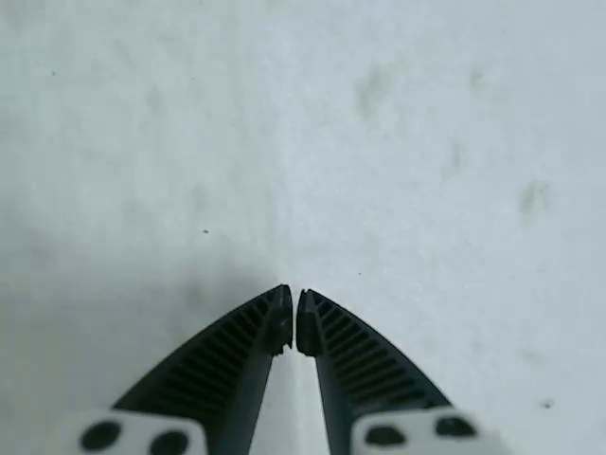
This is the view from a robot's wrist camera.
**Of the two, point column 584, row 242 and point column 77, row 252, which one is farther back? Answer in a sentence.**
Of point column 584, row 242 and point column 77, row 252, the one with the larger depth is point column 584, row 242.

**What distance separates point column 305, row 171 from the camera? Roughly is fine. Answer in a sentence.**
Point column 305, row 171 lies at roughly 6 inches from the camera.

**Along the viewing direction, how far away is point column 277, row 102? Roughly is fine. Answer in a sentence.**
The distance from the camera to point column 277, row 102 is 6 inches.

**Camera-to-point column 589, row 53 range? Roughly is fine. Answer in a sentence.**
Measured from the camera, point column 589, row 53 is 7 inches away.

